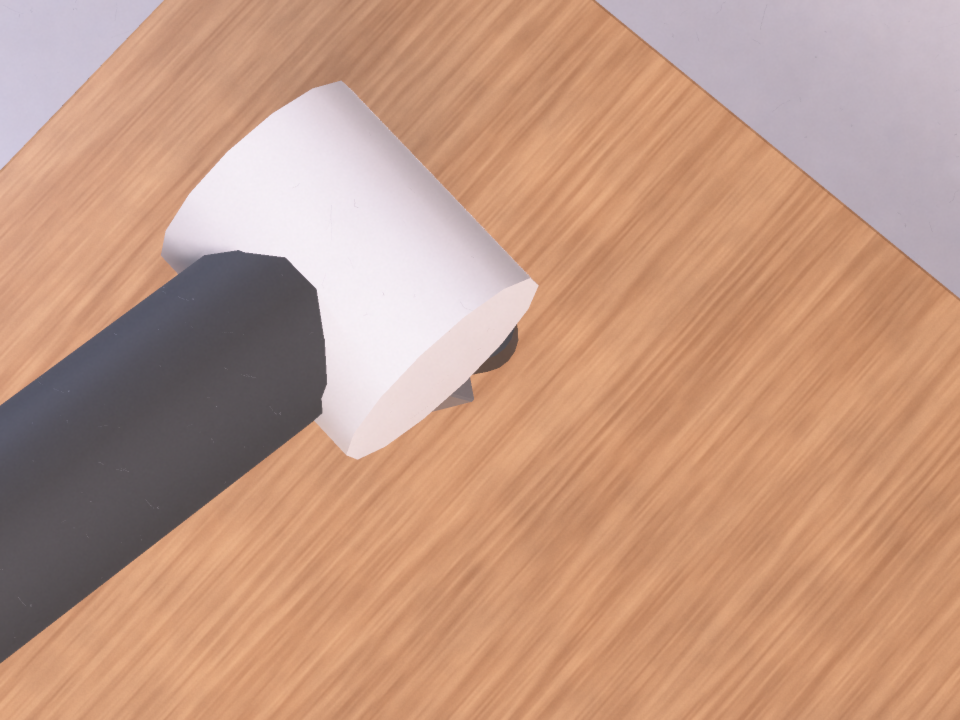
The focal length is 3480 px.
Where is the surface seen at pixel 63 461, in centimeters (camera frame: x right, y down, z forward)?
(-15.7, 3.8, 131.1)

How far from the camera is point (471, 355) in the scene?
1.417 metres

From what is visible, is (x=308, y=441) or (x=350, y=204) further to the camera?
(x=308, y=441)

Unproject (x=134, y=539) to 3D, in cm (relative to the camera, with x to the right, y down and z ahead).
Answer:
(-13.2, 6.9, 133.1)

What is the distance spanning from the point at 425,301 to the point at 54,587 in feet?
0.595

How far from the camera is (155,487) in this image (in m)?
1.327

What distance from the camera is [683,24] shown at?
2.612 m

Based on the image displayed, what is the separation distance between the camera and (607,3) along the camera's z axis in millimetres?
2616

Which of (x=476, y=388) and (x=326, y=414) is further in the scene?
(x=476, y=388)

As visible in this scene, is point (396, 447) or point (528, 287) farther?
point (396, 447)

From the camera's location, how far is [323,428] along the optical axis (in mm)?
1390

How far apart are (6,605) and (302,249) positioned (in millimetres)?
183

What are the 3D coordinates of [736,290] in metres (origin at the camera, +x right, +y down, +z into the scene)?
(0.142, -0.038, 1.921)

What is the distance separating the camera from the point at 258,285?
1.355 m

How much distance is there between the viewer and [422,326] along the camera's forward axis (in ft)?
4.428

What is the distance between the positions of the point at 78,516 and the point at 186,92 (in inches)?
26.45

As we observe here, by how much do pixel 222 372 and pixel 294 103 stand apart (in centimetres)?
11.6

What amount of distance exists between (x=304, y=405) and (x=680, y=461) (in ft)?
1.841

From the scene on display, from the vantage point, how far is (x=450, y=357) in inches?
54.73

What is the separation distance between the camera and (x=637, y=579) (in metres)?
1.877

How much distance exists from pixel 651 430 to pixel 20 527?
65.6cm
